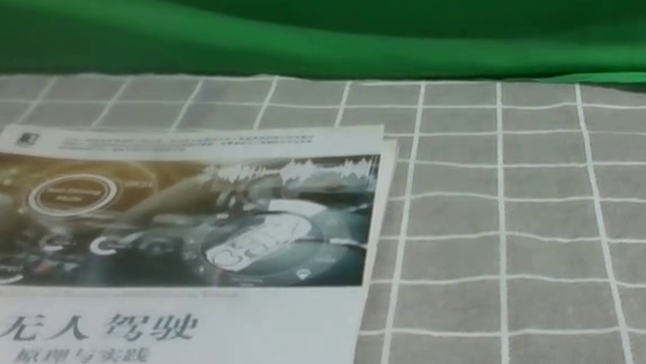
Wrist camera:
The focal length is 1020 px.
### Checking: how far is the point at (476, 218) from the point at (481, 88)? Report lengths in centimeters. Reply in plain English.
A straight line from the point at (476, 218) to the point at (481, 88) would be 15.6 centimeters long.

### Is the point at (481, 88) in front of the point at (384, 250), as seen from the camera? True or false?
False.

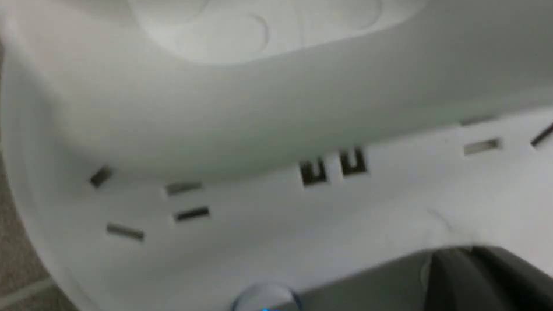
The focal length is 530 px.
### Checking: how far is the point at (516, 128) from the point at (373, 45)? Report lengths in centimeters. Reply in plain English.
A straight line from the point at (516, 128) to the point at (373, 45) would be 3.8 centimeters long.

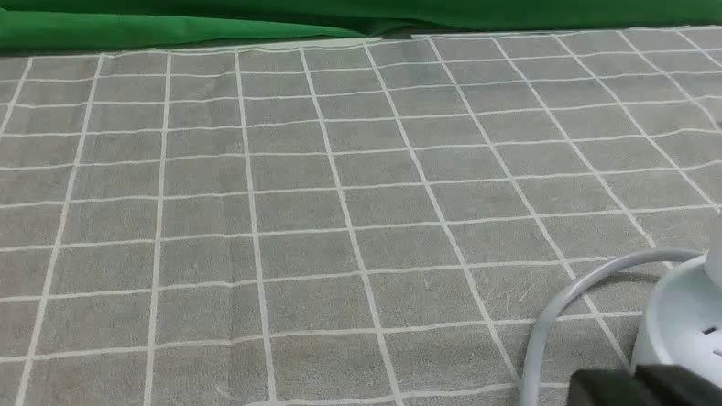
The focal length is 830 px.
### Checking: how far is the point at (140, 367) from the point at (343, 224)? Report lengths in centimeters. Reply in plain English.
A straight line from the point at (140, 367) to the point at (343, 224) would be 13.5 centimeters long.

